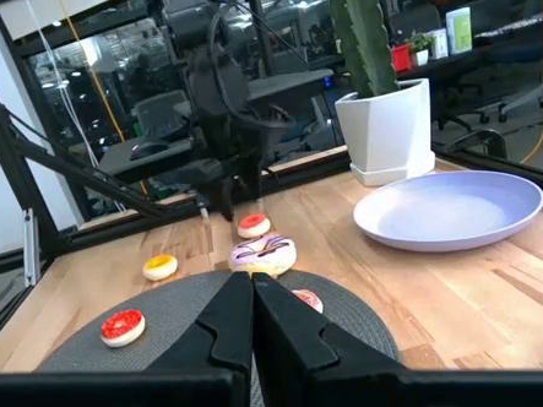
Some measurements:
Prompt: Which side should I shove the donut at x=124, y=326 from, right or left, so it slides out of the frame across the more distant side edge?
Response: left

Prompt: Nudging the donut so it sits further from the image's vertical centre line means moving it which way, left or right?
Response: left

